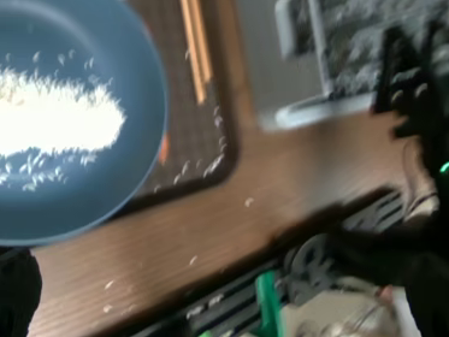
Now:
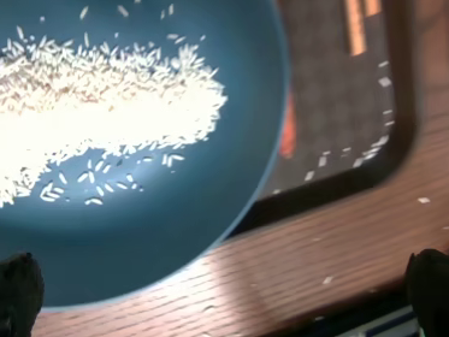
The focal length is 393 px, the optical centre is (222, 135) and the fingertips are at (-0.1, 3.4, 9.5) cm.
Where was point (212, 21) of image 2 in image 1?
[119, 70]
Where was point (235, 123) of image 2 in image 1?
[131, 137]
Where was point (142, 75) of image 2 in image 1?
[72, 98]
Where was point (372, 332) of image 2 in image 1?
[228, 293]
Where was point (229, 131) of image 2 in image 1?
[126, 142]
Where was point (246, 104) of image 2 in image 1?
[138, 124]
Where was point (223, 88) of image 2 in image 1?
[124, 111]
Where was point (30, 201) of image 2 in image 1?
out of view
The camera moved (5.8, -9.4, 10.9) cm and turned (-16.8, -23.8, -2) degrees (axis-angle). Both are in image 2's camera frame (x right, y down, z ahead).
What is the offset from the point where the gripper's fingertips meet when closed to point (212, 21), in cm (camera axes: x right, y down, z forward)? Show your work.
Same point in image 1: (119, 70)
Lens distortion: small
With the camera's turn undone = (119, 70) rotated by (16.8, 23.8, 2) degrees = (289, -58)
Parallax in y = -58 − 21 = -79 px
Pixels from centre = -58 − 135 = -193 px
Depth = (focal length × move down − pixels from centre × move ahead) ÷ parallax = (393 × (-9.4) − (-193) × 10.9) ÷ (-79) = (-3694.2 − (-2103.7)) ÷ (-79) = -1590.5 ÷ (-79) = 20.1 cm
Right of the camera = (x − centre x) × depth ÷ focal length = (212 − 222) × 20.1 ÷ 393 = -0.5 cm
Down from the camera = (y − centre y) × depth ÷ focal length = (21 − 135) × 20.1 ÷ 393 = -5.8 cm
From the fingertips = (right, down, depth) − fingertips = (-0.5, -5.8, 20.1) − (-0.1, 3.4, 9.5) = (-0.4, -9.2, 10.6) cm
Between the fingers? no
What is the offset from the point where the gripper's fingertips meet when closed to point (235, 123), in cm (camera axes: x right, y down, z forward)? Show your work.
Same point in image 1: (131, 137)
Lens distortion: small
With the camera's turn undone = (131, 137) rotated by (16.8, 23.8, 2) degrees = (300, 17)
Parallax in y = 17 − 123 = -106 px
Pixels from centre = 17 − 135 = -118 px
Depth = (focal length × move down − pixels from centre × move ahead) ÷ parallax = (393 × (-9.4) − (-118) × 10.9) ÷ (-106) = (-3694.2 − (-1286.2)) ÷ (-106) = -2408 ÷ (-106) = 22.7 cm
Right of the camera = (x − centre x) × depth ÷ focal length = (235 − 222) × 22.7 ÷ 393 = 0.8 cm
Down from the camera = (y − centre y) × depth ÷ focal length = (123 − 135) × 22.7 ÷ 393 = -0.7 cm
From the fingertips = (right, down, depth) − fingertips = (0.8, -0.7, 22.7) − (-0.1, 3.4, 9.5) = (0.9, -4.1, 13.2) cm
Between the fingers? no
